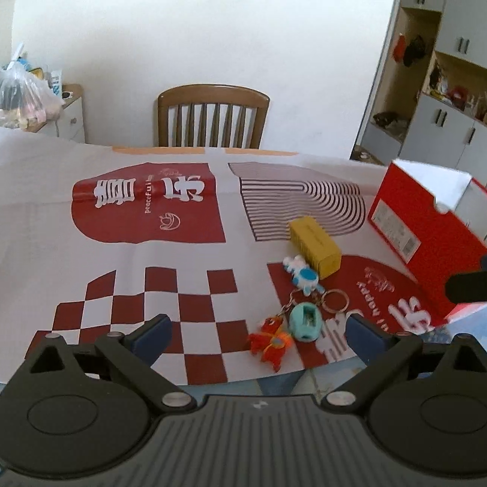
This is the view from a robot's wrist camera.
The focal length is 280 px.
Operator: With y measured upward from the image's bottom edge, is the y of the yellow block at (321, 252) less than the y of the orange horse charm?
Robot: No.
Operator: Which is nearer to bumping into the top border of the picture: the orange horse charm or the yellow block at (321, 252)?
Robot: The yellow block.
